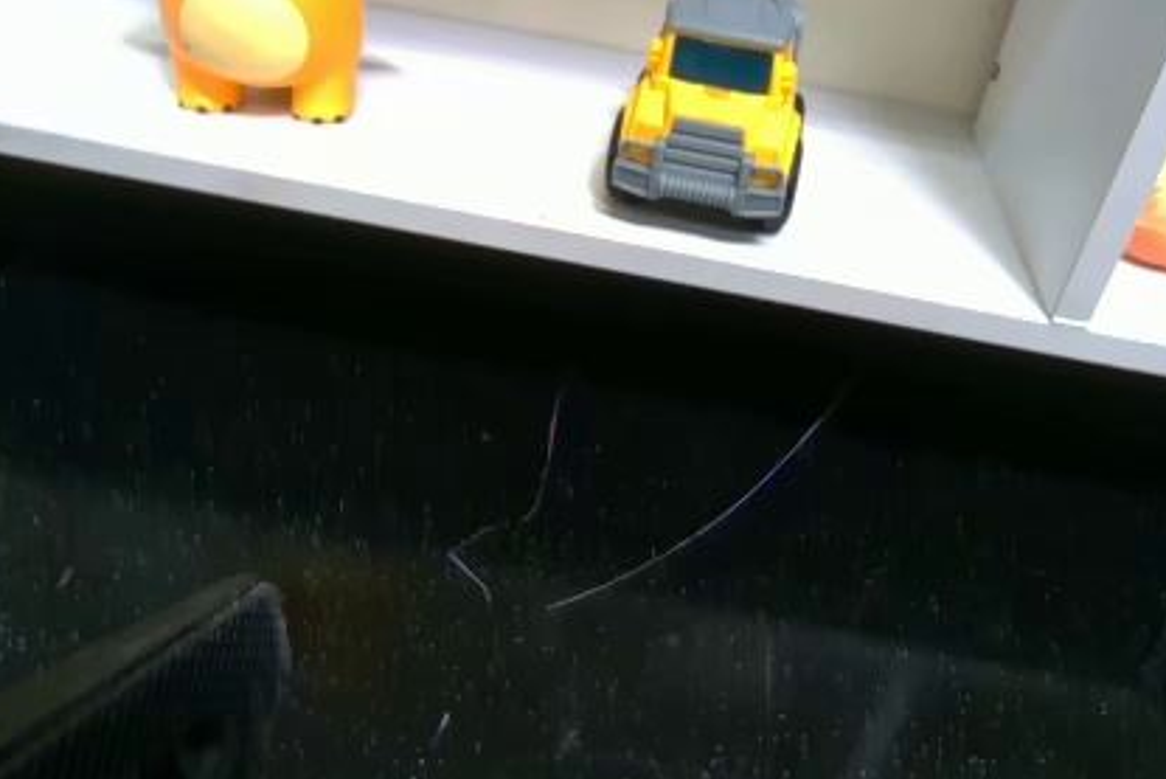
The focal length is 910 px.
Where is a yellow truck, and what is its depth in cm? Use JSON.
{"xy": [709, 99], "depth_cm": 28.5}
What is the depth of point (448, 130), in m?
0.345
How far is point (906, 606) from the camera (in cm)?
30.8
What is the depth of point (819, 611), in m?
0.301
